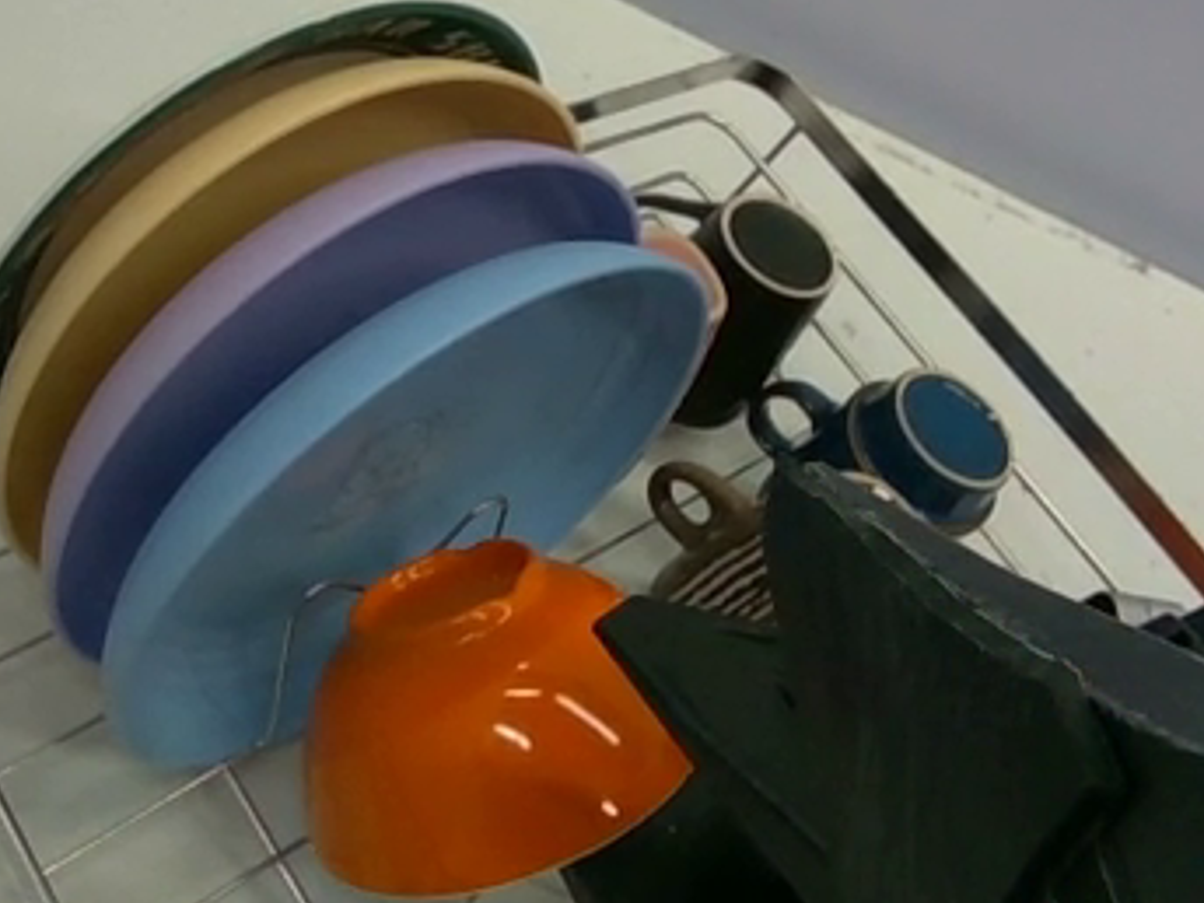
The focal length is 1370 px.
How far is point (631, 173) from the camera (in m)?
0.657
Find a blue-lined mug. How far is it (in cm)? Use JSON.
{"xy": [922, 432], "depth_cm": 47.4}
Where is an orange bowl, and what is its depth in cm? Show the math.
Location: (481, 747)
Endpoints: (406, 565), (528, 874)
Span in the image = sqrt((528 - 406)^2 + (874 - 565)^2) = 332 px
True span ≈ 8.8 cm
Distance = focal length * true span / span in the image = 1370 * 8.8 / 332 = 36.3 cm
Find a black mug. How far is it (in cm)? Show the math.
Location: (775, 264)
Endpoints: (738, 200), (762, 387)
Span in the image = sqrt((762 - 738)^2 + (387 - 200)^2) = 189 px
True span ≈ 7.4 cm
Distance = focal length * true span / span in the image = 1370 * 7.4 / 189 = 53.6 cm
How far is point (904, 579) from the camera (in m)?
0.108
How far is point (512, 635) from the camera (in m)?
0.357
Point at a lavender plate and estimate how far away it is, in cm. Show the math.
Location: (418, 218)
Endpoints: (43, 544), (556, 149)
Span in the image = sqrt((556 - 43)^2 + (544 - 149)^2) = 647 px
True span ≈ 15.5 cm
Distance = focal length * true span / span in the image = 1370 * 15.5 / 647 = 32.8 cm
